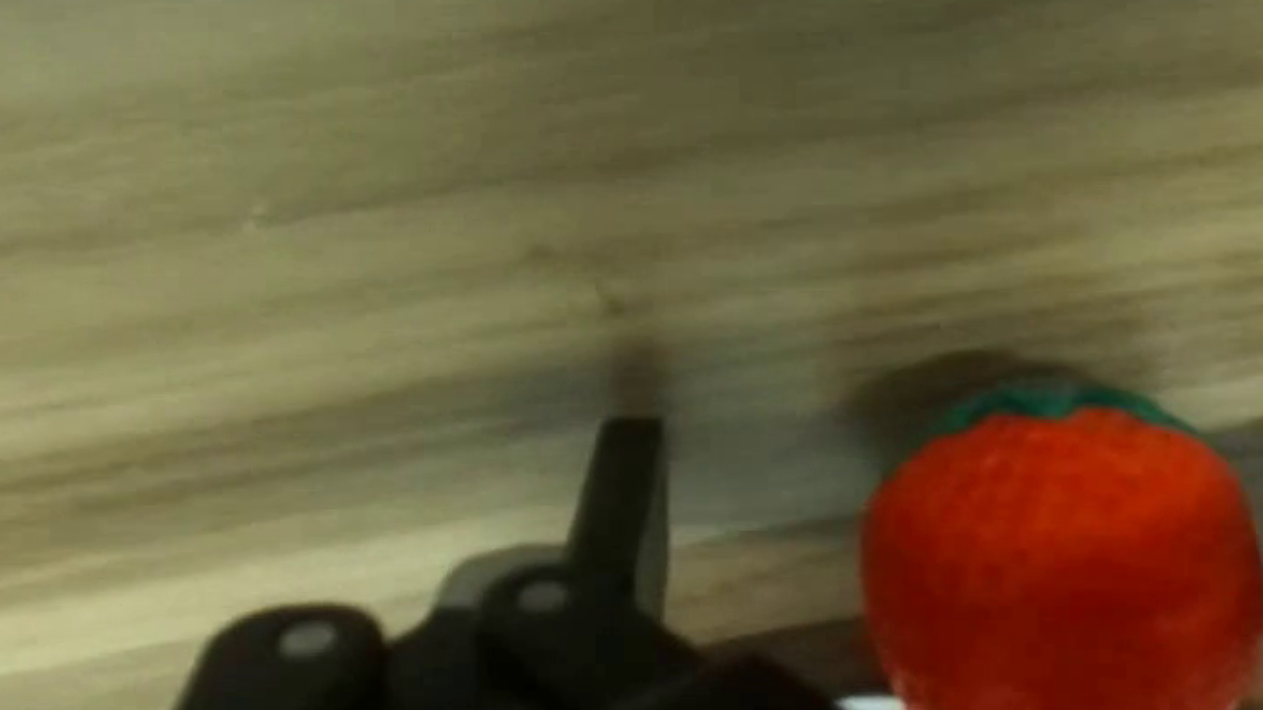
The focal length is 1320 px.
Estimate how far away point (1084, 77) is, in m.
0.145
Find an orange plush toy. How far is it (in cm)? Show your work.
Pixel: (1066, 601)
Edge pixels: (859, 564), (1259, 552)
Size in pixels = √((1259 - 859)² + (564 - 552)²) = 400 px
Actual size ≈ 4.4 cm
Distance = focal length · actual size / size in pixels = 1320 · 4.4 / 400 = 14.5 cm
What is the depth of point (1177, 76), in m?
0.145
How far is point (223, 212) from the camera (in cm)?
14.9
